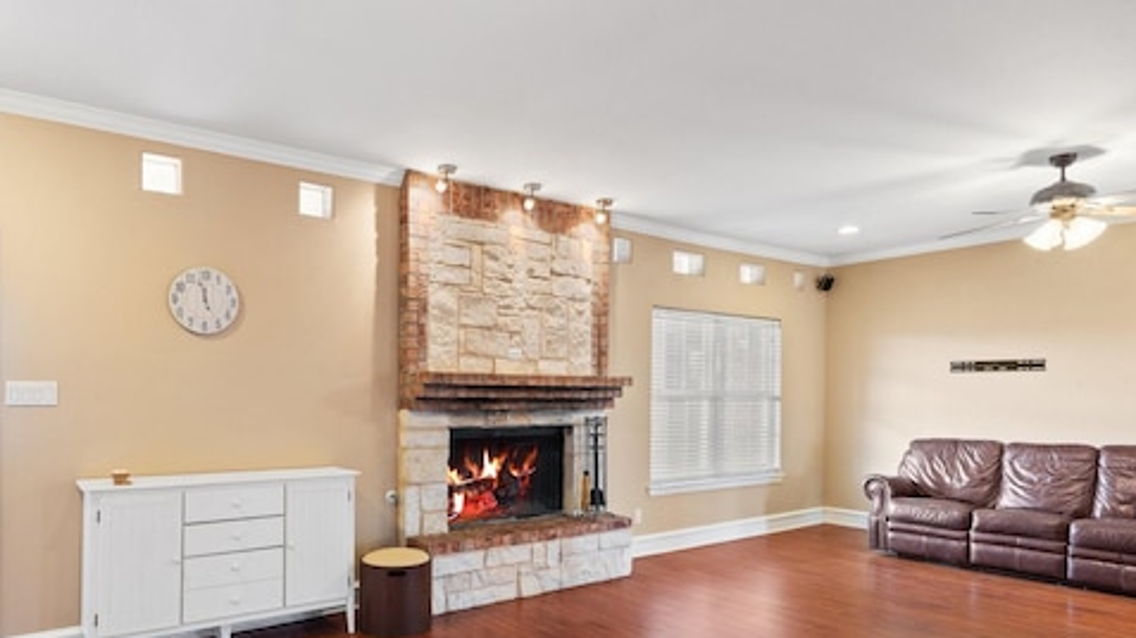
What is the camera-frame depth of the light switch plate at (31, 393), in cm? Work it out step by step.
Edges: (4, 393), (58, 393)
Real size across the view ≈ 28.1 cm
Size in pixels = 58 - 4 = 54 px
Focal length ≈ 700 px
Distance = focal length · real size / size in pixels = 700 · 28.1 / 54 = 364.3 cm
